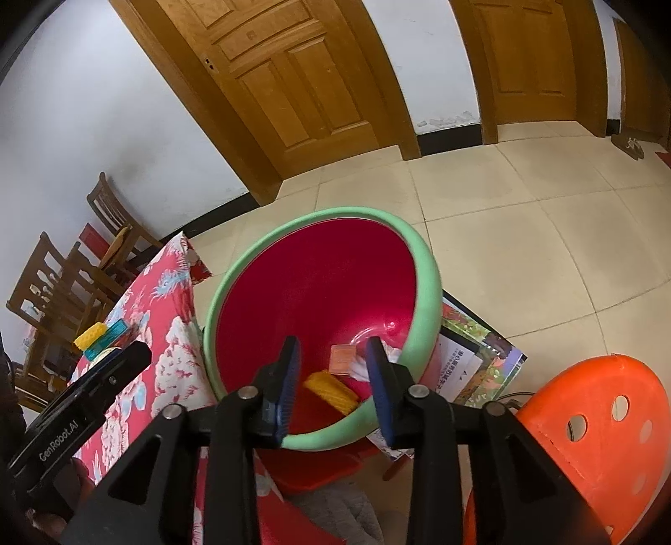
Comparing the orange card at column 342, row 359 and the surface at column 285, row 185, the smaller distance from the camera belongs to the orange card at column 342, row 359.
Between the surface at column 278, row 475 and the surface at column 261, row 209, the one more in the foreground is the surface at column 278, row 475.
Straight-line distance, the surface at column 261, row 209 to the orange card at column 342, row 359: 51.9 in.
From the lens, the surface at column 397, row 425 is about 2.6 in away.
Relative to the camera, the surface at column 365, row 432 sits at a depth of 5.7 in.
